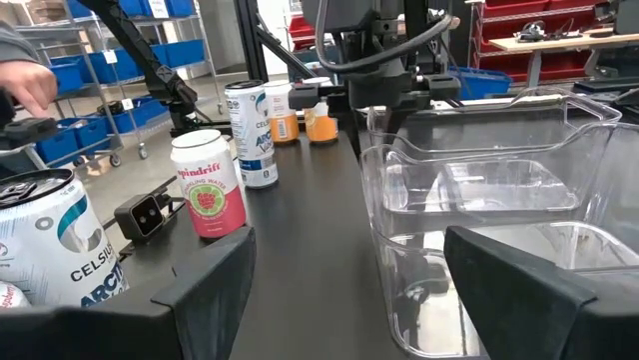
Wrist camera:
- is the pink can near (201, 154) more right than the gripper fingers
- nope
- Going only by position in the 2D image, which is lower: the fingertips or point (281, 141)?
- the fingertips
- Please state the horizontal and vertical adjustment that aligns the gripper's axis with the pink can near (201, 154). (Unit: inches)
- 5.5in to the left and 1.5in down
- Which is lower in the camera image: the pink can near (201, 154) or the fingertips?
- the fingertips
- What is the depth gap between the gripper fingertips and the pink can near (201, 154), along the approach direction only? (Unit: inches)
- 9.5in
